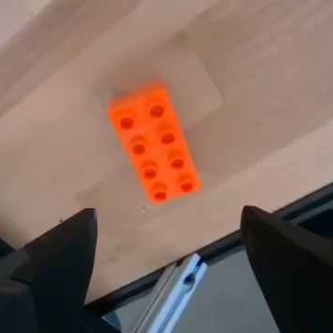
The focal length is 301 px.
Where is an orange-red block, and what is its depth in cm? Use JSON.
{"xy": [154, 142], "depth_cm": 16.5}
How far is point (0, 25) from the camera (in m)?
0.148
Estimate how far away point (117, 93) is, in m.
0.169
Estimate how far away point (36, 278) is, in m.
0.061
